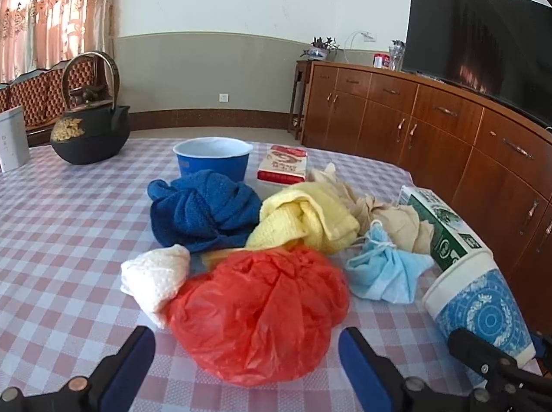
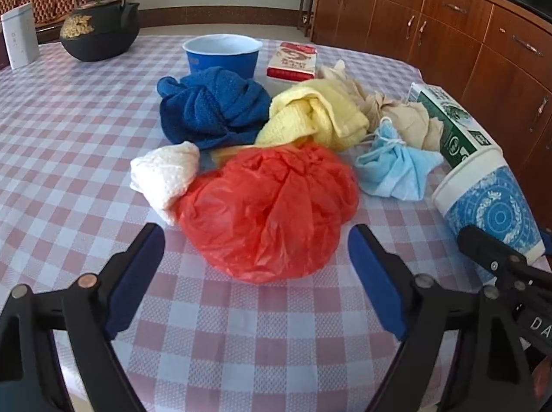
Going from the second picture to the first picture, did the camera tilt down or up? Up.
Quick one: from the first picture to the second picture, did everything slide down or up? Up.
